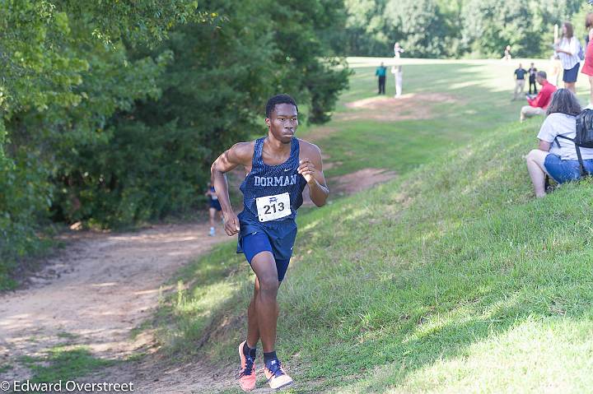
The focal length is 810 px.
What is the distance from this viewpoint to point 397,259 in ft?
30.5

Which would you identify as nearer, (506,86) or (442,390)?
(442,390)

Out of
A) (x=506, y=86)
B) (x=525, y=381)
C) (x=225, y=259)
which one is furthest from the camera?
(x=506, y=86)

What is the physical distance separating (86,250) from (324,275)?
11.5m

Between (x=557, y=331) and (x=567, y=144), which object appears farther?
(x=567, y=144)

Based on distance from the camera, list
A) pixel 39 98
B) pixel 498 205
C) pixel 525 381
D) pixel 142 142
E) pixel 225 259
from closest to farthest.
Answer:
pixel 525 381 < pixel 498 205 < pixel 39 98 < pixel 225 259 < pixel 142 142

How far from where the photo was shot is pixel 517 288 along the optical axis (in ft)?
22.6

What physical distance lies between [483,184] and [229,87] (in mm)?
13302

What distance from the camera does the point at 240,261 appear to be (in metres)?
14.2

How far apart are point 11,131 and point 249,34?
342 inches

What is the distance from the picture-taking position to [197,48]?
2373 cm

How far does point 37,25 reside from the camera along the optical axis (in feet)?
31.7

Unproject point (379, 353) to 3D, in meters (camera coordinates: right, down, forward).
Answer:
(0.69, 1.30, 6.69)

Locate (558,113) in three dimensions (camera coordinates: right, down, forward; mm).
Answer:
(3020, -967, 9297)

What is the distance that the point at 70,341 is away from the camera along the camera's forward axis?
11773 mm

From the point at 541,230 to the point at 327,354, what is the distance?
2.59 m

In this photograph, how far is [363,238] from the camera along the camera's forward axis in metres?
11.1

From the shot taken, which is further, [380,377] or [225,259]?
[225,259]

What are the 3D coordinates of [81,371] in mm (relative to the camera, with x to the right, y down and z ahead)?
(-2704, 2201, 10180)

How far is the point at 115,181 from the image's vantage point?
24203mm

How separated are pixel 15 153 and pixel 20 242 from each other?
208 cm

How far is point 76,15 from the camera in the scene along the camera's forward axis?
32.5 ft

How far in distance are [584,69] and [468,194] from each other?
2283 mm
